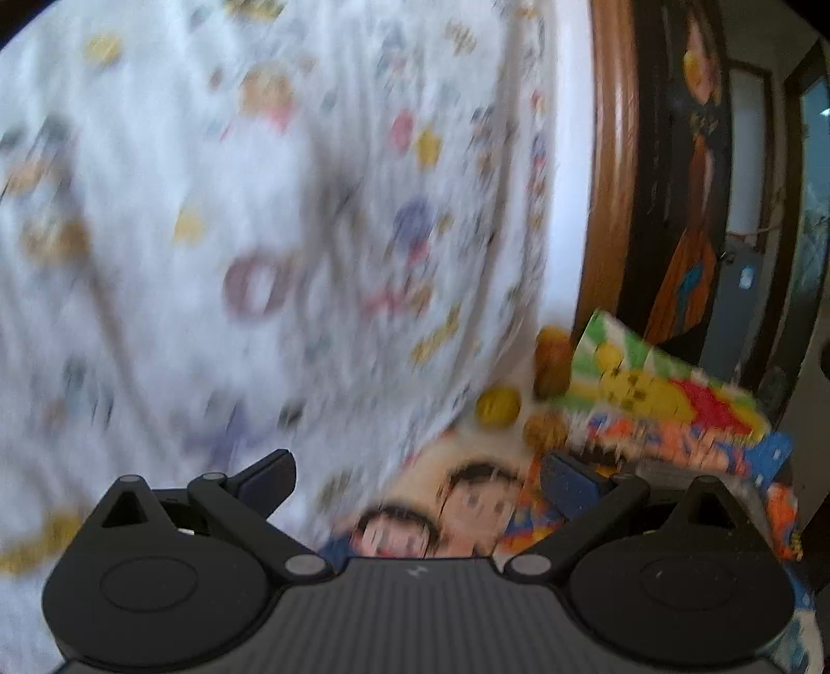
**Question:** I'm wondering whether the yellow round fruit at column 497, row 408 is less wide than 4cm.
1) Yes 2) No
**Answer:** 2) No

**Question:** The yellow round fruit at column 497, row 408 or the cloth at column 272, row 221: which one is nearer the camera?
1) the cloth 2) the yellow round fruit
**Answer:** 1) the cloth

